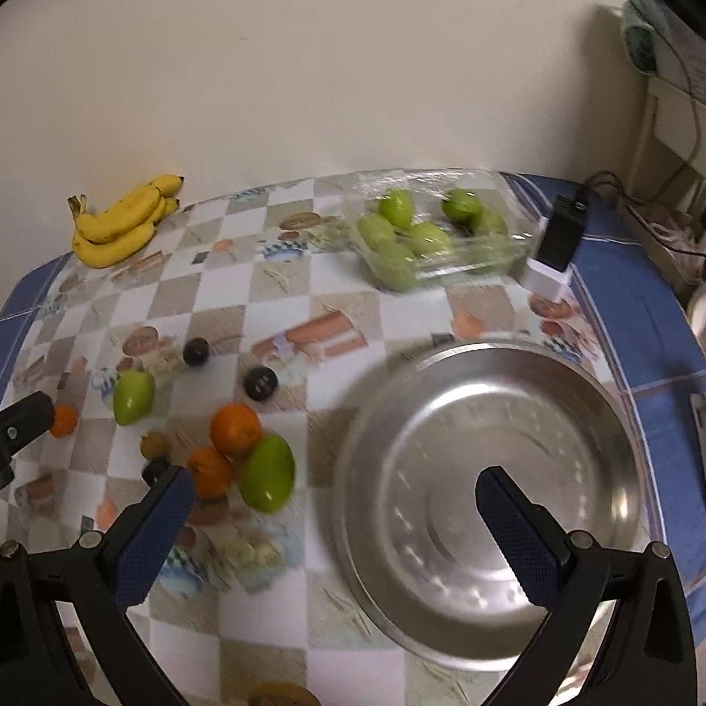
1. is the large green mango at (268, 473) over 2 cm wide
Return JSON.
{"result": true}
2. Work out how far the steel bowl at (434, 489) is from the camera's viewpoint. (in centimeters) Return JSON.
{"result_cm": 22}
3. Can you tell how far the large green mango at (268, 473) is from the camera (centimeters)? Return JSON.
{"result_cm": 21}
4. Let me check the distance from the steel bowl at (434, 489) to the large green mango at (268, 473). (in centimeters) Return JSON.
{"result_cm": 12}
